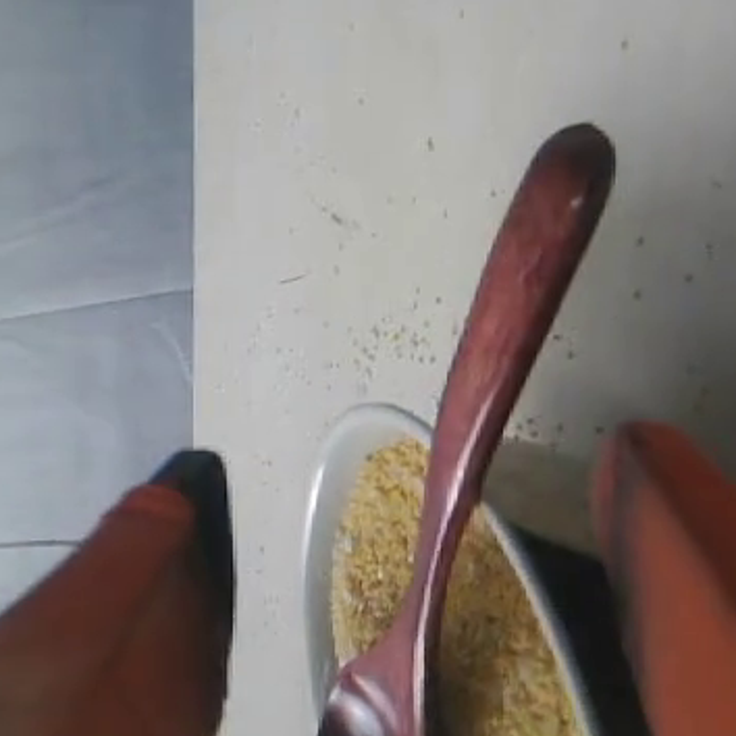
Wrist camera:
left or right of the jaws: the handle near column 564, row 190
right
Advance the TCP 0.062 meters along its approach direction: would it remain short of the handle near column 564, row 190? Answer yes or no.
no
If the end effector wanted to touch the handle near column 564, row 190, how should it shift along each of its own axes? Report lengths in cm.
1.9 centimeters to the right / 3.3 centimeters up / 2.7 centimeters forward
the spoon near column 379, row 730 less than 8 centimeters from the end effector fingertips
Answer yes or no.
no
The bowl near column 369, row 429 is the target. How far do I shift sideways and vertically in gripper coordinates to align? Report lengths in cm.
1.0 centimeters to the left / 3.9 centimeters down
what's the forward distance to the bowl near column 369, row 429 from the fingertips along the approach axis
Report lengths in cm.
8.7 centimeters
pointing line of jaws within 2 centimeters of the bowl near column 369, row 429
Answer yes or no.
no
